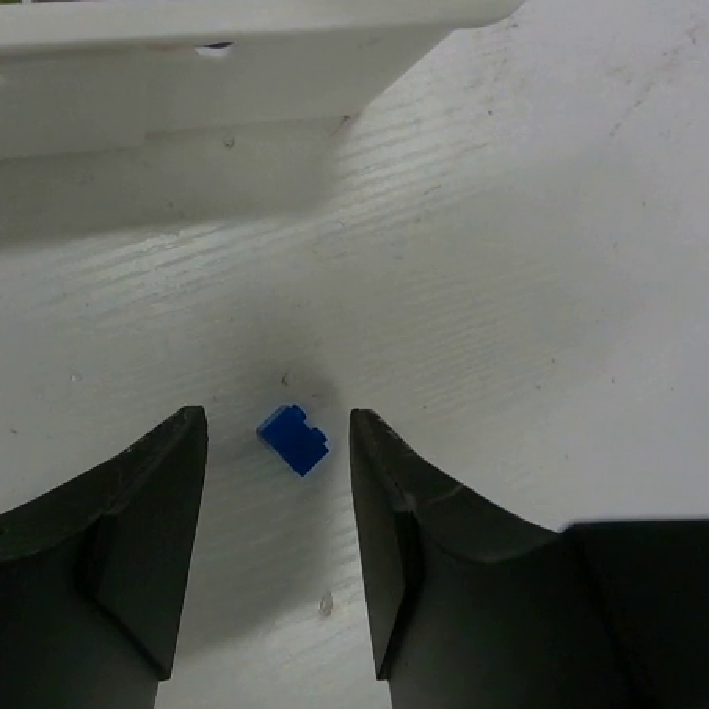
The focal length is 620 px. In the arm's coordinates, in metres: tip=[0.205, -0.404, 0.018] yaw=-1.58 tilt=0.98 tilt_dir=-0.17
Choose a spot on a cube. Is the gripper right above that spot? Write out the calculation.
Cube: at (295, 441)
Going straight down, the gripper lands at: (281, 420)
Error right in the image ≈ 0.004 m
Error up in the image ≈ -0.005 m
Image right, in the arm's axes = (cos(yaw), sin(yaw)) = (cos(-1.58), sin(-1.58)) = (-0.009, -1.000)
Image up, in the arm's axes = (-sin(yaw), cos(yaw)) = (1.000, -0.009)
Move = error right * image right + error up * image up = 0.004 * (-0.009, -1.000) + (-0.005) * (1.000, -0.009) = (-0.005, -0.004) m
Goal = tip + move = (0.205, -0.404) + (-0.005, -0.004) = (0.200, -0.408) m
Distance to move = sqrt((-0.005)^2 + (-0.004)^2) = 0.006 m
Lined up (within 0.02 m)? 0.006 < 0.02, so yes
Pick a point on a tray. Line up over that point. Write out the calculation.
Tray: at (118, 94)
Going straight down, the gripper lands at: (281, 420)
Error right in the image ≈ -0.038 m
Error up in the image ≈ 0.064 m
Image right, in the arm's axes = (cos(yaw), sin(yaw)) = (cos(-1.58), sin(-1.58)) = (-0.009, -1.000)
Image up, in the arm's axes = (-sin(yaw), cos(yaw)) = (1.000, -0.009)
Move = error right * image right + error up * image up = -0.038 * (-0.009, -1.000) + 0.064 * (1.000, -0.009) = (0.064, 0.037) m
Goal = tip + move = (0.205, -0.404) + (0.064, 0.037) = (0.269, -0.367) m
Distance to move = sqrt(0.064^2 + 0.037^2) = 0.074 m
Lined up to begin with (within 0.02 m)? 0.074 >= 0.02, so no
